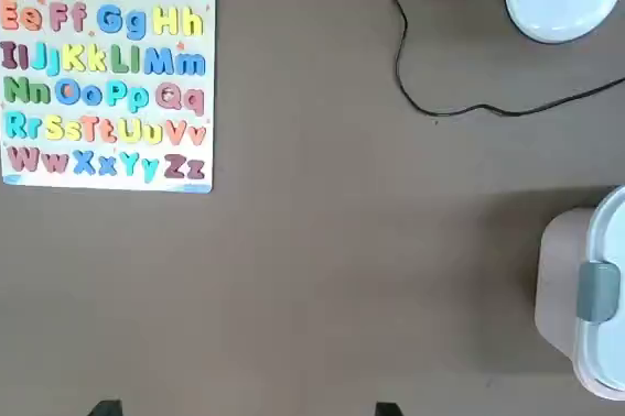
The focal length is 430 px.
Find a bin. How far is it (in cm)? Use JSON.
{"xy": [559, 287], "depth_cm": 53.4}
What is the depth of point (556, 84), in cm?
55.7
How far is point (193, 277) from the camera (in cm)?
62.9
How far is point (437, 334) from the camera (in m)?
0.636
